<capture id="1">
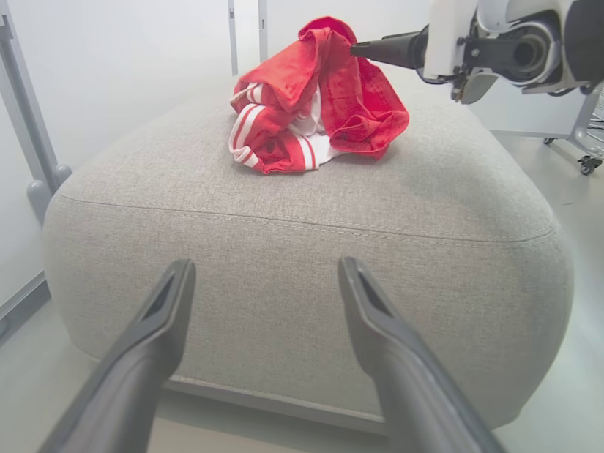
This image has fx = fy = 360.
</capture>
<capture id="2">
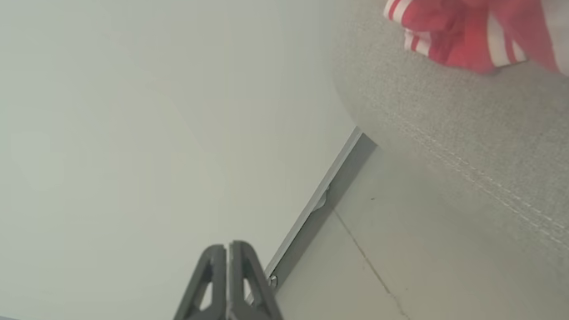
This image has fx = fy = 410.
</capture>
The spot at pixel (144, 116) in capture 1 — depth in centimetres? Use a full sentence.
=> The depth of the spot at pixel (144, 116) in capture 1 is 92.5 cm.
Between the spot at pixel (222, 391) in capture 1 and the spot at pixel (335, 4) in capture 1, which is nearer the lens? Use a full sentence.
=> Between the spot at pixel (222, 391) in capture 1 and the spot at pixel (335, 4) in capture 1, the nearer to the camera turns out to be the spot at pixel (222, 391) in capture 1.
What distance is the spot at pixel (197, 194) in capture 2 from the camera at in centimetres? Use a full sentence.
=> The spot at pixel (197, 194) in capture 2 appears at a camera distance of 79.1 cm.
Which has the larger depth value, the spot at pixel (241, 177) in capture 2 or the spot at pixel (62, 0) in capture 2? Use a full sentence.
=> When the spot at pixel (241, 177) in capture 2 and the spot at pixel (62, 0) in capture 2 are compared by camera distance, the farther is the spot at pixel (241, 177) in capture 2.
